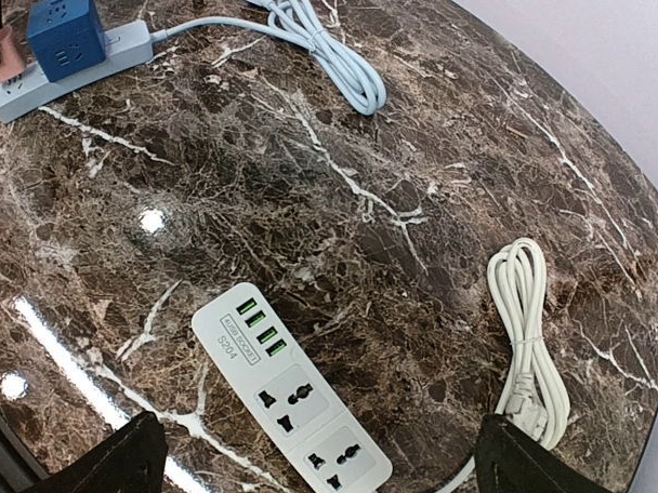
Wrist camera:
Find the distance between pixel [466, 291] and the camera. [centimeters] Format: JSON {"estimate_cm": 28.9}
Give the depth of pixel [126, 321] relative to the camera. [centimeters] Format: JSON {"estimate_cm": 23.0}
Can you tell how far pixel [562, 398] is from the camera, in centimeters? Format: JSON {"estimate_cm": 22.8}
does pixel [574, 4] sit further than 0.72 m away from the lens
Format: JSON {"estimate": false}
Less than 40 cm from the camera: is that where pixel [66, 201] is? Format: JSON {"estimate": true}
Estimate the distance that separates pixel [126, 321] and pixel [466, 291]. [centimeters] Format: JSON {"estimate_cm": 26.3}
